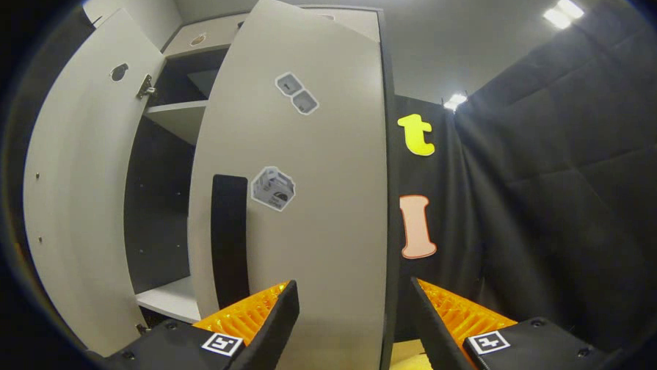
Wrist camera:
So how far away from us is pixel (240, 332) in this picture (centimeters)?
The camera sees pixel (240, 332) at a depth of 8.3 cm.
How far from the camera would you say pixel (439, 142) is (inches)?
In this image, the depth of pixel (439, 142) is roughly 41.3 in.
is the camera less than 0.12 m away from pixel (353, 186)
No
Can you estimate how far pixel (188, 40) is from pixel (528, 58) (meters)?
The distance of pixel (528, 58) from pixel (188, 40) is about 1.191 m.
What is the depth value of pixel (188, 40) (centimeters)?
Pixel (188, 40) is at a depth of 39.2 cm.
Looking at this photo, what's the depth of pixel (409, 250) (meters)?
The camera is separated from pixel (409, 250) by 0.860 m.
